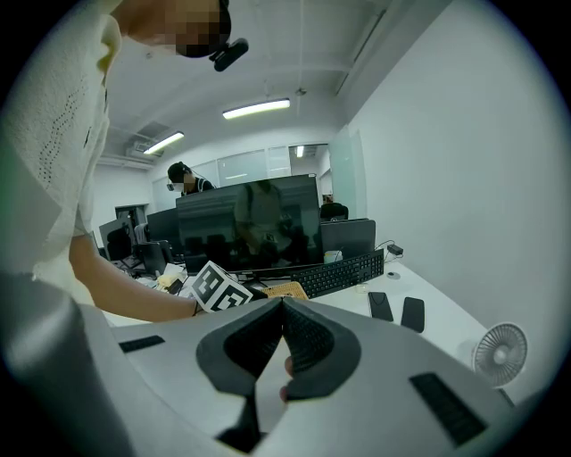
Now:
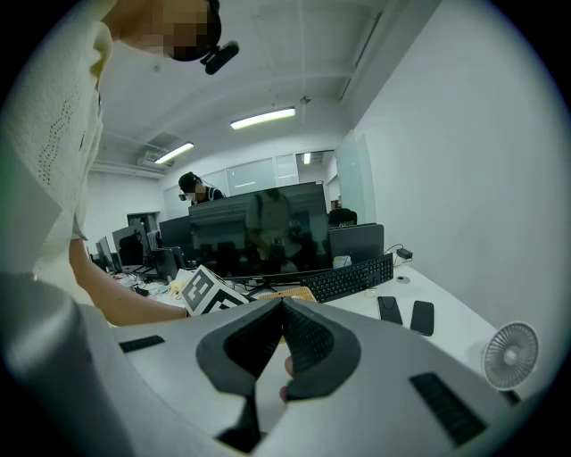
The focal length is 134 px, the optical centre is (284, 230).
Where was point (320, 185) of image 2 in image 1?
[313, 178]
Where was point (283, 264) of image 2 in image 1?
[274, 260]
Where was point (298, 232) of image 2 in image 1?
[289, 226]
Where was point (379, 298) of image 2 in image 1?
[370, 294]
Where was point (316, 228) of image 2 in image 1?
[307, 222]
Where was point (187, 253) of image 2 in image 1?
[175, 246]
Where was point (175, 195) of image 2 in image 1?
[163, 187]
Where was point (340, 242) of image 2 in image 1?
[331, 236]
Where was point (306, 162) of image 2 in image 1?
[299, 155]
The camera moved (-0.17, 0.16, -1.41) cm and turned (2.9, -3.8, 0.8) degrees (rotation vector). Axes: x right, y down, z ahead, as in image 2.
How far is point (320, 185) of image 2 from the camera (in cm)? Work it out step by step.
Same point in image 1: (313, 178)
Lens distortion: small
Without the rotation = (313, 178) rotated by (-2.9, 3.8, -0.8) degrees = (321, 184)
Shift in x = 321 − 320 = 1 px, too small to triangulate
Depth ≈ 49.6 cm
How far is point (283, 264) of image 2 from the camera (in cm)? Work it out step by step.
Same point in image 1: (274, 260)
Lens distortion: small
Without the rotation = (274, 260) rotated by (-2.9, 3.8, -0.8) degrees = (283, 267)
Shift in y = 267 − 264 = 3 px, too small to triangulate
Depth ≈ 52.2 cm
